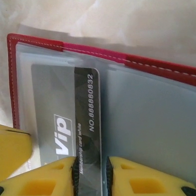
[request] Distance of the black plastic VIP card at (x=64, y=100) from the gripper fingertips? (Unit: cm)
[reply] Looks like 3.7 cm.
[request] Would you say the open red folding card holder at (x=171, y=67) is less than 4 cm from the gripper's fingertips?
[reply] No.
